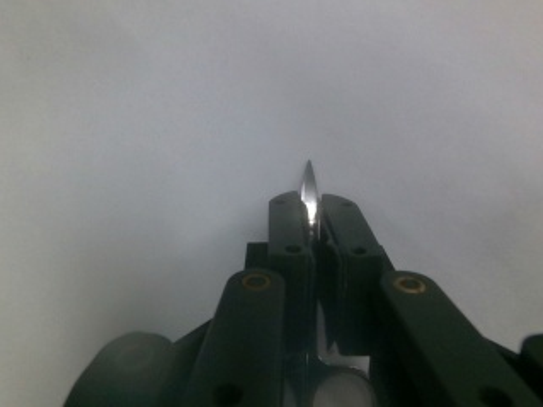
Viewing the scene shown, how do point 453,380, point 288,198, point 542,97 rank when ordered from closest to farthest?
point 453,380, point 288,198, point 542,97

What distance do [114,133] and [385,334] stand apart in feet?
0.35

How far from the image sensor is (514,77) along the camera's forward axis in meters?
0.13

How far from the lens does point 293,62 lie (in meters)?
0.14

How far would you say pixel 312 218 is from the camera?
0.10 m

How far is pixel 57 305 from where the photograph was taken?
0.365 ft

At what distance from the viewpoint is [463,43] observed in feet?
0.45

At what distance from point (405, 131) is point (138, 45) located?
10.3 centimetres

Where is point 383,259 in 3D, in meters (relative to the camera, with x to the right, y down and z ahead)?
(0.023, 0.011, 0.074)

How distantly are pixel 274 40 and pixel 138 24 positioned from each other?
53 mm

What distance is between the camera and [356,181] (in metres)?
0.12

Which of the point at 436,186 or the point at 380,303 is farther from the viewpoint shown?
the point at 436,186

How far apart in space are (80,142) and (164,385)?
102 millimetres

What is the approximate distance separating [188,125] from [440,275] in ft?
0.31

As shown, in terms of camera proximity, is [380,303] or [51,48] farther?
[51,48]

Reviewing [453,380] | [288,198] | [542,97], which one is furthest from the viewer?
[542,97]

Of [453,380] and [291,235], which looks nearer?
[453,380]

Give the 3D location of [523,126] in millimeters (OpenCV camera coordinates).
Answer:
(87, -27, 126)

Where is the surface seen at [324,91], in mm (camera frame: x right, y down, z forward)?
(19, -40, 131)

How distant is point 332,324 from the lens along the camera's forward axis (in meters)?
0.08

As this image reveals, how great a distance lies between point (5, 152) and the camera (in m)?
0.13

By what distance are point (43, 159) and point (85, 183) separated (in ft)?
0.06

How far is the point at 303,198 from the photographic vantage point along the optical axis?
4.57 inches
